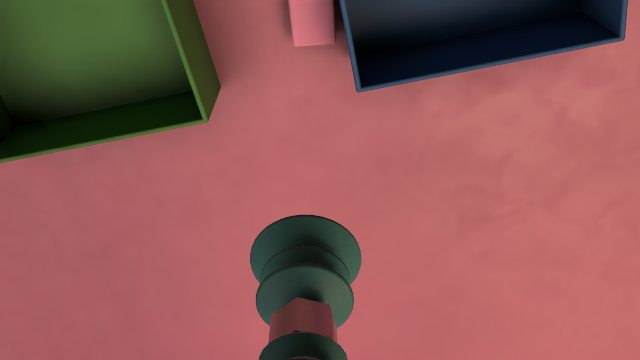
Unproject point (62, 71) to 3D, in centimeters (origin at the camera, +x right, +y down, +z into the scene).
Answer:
(-15.6, -6.6, 33.4)

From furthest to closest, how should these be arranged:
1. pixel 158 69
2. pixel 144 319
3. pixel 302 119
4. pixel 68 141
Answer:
pixel 144 319 > pixel 302 119 > pixel 158 69 > pixel 68 141

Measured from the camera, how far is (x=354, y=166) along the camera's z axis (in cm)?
37.4

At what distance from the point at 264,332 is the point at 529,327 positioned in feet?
0.723

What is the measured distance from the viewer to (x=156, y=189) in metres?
0.383

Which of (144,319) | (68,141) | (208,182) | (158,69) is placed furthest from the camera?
(144,319)

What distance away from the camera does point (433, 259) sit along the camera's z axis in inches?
16.47

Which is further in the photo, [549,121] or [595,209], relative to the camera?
[595,209]

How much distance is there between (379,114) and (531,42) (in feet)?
0.330

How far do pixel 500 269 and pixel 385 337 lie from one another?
11.2 centimetres

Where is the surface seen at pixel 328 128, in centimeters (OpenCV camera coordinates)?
(0.6, -3.4, 35.9)

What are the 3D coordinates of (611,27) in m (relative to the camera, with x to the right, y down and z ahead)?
(0.151, -0.079, 0.285)

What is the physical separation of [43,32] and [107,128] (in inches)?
2.70

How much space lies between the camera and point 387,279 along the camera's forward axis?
42.9 cm

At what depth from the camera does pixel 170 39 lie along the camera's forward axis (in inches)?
12.76

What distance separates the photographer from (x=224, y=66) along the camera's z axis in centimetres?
33.6

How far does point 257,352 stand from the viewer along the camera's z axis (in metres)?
0.471

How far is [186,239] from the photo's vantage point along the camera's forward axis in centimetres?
40.6

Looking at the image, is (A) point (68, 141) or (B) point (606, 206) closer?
(A) point (68, 141)

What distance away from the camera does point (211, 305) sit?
0.442 metres

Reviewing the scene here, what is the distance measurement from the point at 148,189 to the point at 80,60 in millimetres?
97

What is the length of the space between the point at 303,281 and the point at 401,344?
38.7 cm

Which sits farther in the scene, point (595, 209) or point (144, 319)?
point (144, 319)
